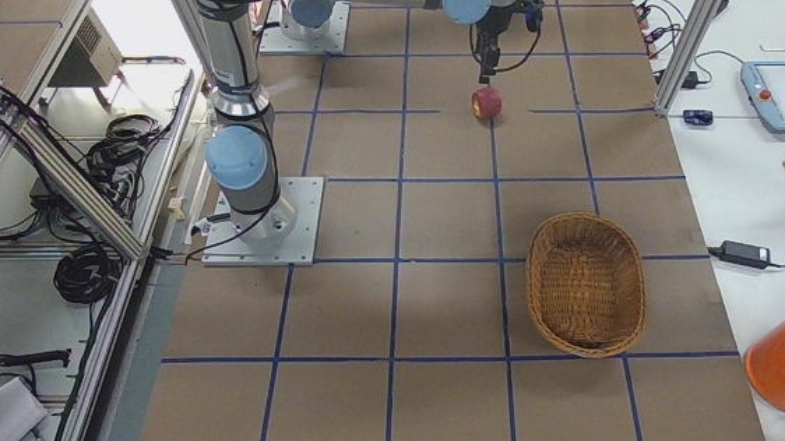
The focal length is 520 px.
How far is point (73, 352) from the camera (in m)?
1.775
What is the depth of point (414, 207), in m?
1.258
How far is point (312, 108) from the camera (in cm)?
143.5
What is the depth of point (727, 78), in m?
1.590
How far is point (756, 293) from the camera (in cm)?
122.0
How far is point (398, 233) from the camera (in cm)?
121.8
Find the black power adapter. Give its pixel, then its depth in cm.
(728, 250), 126.4 cm
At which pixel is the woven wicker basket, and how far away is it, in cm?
(587, 285), 112.4 cm
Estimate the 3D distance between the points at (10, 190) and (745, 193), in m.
2.708
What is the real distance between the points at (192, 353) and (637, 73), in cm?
139.1
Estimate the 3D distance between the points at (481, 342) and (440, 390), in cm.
13.3
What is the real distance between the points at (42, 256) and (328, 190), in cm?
142.9
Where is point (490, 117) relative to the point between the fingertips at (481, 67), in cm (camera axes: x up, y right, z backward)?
-3.0, 4.4, -25.2
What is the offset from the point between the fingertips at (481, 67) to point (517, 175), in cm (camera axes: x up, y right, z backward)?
-20.4, 10.3, -16.0
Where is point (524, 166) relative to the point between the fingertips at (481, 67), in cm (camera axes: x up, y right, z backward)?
-17.9, 12.3, -17.7
